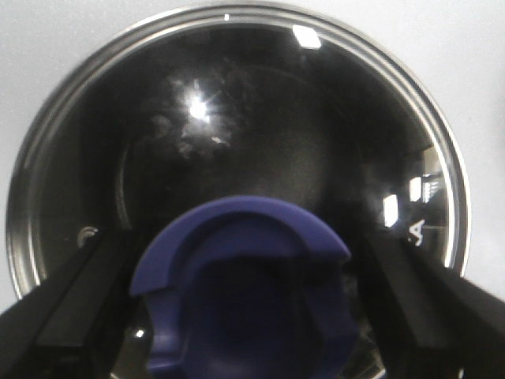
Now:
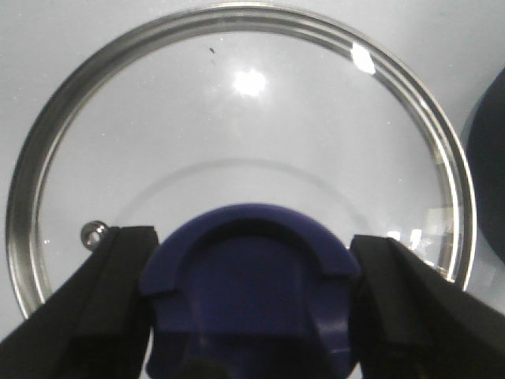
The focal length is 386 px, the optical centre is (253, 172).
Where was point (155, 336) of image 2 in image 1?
on the gripper
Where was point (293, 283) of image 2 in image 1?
moved
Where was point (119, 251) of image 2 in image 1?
on the gripper
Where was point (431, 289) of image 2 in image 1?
on the gripper
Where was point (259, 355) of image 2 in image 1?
moved
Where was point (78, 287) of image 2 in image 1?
on the gripper
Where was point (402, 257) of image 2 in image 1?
on the gripper
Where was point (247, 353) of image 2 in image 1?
moved
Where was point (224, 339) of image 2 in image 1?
moved
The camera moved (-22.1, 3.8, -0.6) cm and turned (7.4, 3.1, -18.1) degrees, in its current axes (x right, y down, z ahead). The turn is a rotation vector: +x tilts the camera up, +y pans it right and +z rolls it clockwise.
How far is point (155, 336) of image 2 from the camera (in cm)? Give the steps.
Match in image 1: it moves with the camera, so can't triangulate
Estimated depth: about 8.2 cm
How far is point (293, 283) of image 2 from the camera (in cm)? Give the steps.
Match in image 1: it moved, so can't triangulate
Estimated depth: about 8.8 cm
